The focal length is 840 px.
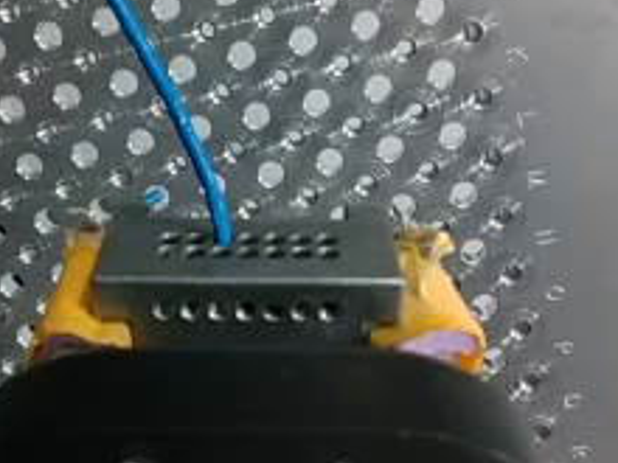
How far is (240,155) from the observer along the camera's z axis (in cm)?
30.1

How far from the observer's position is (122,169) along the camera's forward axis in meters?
0.294

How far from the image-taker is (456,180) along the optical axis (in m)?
0.306

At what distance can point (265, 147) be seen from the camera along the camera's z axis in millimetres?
300

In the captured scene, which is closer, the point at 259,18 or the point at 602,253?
the point at 259,18

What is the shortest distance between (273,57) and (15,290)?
4.97 inches

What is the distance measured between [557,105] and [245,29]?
0.359 ft

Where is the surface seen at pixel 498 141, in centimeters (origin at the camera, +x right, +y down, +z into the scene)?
(6.6, -3.1, 30.0)

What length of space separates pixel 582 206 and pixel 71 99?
183mm

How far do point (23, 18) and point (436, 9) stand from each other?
0.452ft

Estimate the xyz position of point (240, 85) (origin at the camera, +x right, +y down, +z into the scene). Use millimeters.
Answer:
(-24, -50, 289)

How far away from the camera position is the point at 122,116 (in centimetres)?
28.9

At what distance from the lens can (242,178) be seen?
30.2 centimetres

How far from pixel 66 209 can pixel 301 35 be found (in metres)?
0.103

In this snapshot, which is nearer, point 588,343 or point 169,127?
point 169,127

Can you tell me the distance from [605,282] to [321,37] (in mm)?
135

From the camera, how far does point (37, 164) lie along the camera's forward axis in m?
0.292

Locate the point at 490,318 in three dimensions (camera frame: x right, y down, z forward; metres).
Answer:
(0.067, 0.032, 0.320)

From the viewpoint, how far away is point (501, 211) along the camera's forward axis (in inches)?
12.15

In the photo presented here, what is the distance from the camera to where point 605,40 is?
28.9 centimetres
